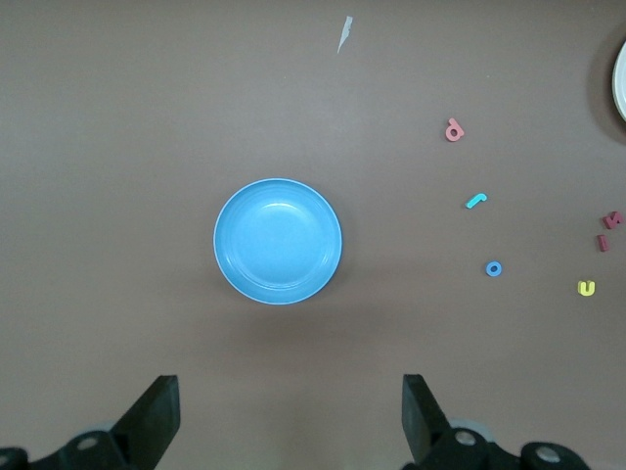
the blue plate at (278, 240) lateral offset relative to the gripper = left by 2.0in
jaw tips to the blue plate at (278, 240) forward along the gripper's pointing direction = 17.5in
